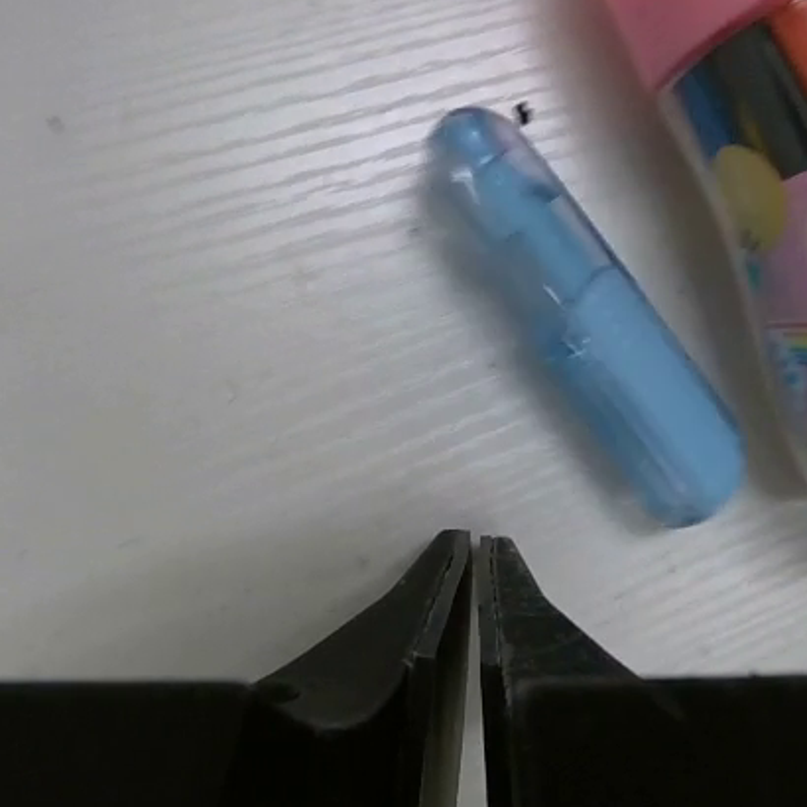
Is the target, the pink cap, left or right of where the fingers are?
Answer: Right.
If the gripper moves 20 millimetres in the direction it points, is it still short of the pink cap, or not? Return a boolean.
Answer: True
